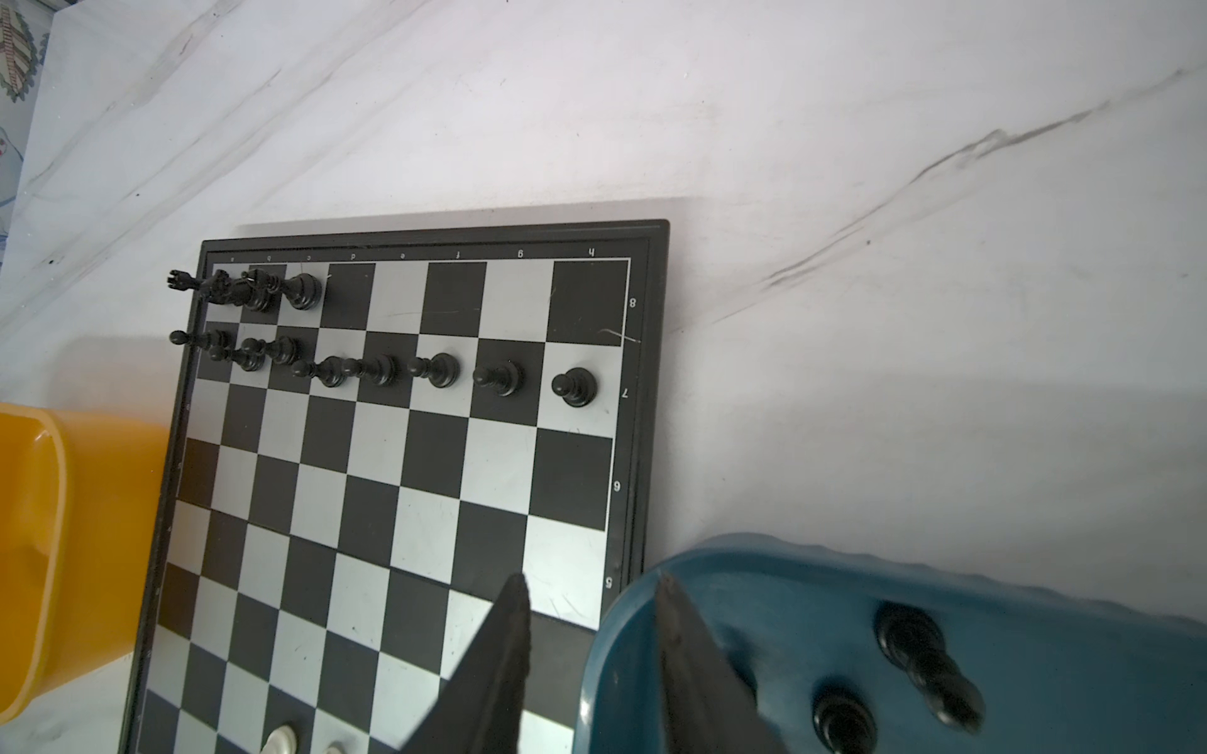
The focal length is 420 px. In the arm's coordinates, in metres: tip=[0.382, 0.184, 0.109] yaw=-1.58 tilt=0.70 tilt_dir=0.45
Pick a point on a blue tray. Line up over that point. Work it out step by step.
Blue tray: pixel (1050, 654)
Going straight down, the gripper lands at: (652, 523)
Error right in the picture ≈ 0.123 m
Error up in the picture ≈ -0.033 m
Picture right, in the arm's axes = (cos(yaw), sin(yaw)) = (cos(-1.58), sin(-1.58)) = (-0.009, -1.000)
Picture up, in the arm's axes = (-sin(yaw), cos(yaw)) = (1.000, -0.009)
Move = error right × picture right + error up × picture up = 0.123 × (-0.009, -1.000) + (-0.033) × (1.000, -0.009) = (-0.034, -0.123) m
New position = tip + move = (0.382, 0.184) + (-0.034, -0.123) = (0.348, 0.061) m
Distance to move = √((-0.034)² + (-0.123)²) = 0.128 m
Lined up before the move (within 0.02 m)? 0.128 ≥ 0.02, so no
